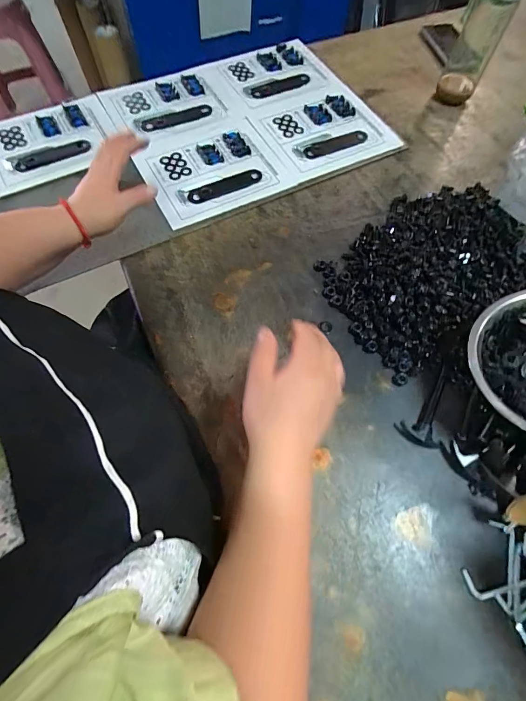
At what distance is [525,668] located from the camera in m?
0.35

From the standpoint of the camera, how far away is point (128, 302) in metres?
0.56

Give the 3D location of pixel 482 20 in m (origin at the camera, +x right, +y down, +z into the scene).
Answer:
(0.381, -0.573, 0.628)

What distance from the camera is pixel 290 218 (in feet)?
1.95

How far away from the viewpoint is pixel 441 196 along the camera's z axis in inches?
23.09

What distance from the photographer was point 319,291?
1.713 ft

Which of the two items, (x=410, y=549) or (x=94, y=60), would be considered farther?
(x=94, y=60)

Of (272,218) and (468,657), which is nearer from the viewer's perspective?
(468,657)

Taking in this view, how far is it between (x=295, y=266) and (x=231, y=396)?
0.735 feet

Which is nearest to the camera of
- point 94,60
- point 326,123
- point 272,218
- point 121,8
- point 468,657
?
point 468,657

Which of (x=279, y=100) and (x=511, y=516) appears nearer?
(x=511, y=516)

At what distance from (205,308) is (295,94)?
507mm

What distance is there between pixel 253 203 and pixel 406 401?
390 millimetres

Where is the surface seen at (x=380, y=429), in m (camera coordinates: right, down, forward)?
(0.144, 0.097, 0.443)

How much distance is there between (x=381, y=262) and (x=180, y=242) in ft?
0.99

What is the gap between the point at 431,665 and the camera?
0.35 meters

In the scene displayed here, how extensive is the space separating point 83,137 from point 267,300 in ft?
1.52

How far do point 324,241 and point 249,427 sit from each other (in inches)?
14.73

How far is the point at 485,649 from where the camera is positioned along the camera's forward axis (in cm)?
35.5

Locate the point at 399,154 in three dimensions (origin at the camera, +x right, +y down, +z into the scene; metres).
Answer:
(0.245, -0.352, 0.649)

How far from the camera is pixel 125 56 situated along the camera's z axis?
4.835 ft

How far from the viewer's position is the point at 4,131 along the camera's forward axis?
642mm

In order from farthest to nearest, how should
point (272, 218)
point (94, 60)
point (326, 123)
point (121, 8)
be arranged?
point (94, 60)
point (121, 8)
point (326, 123)
point (272, 218)
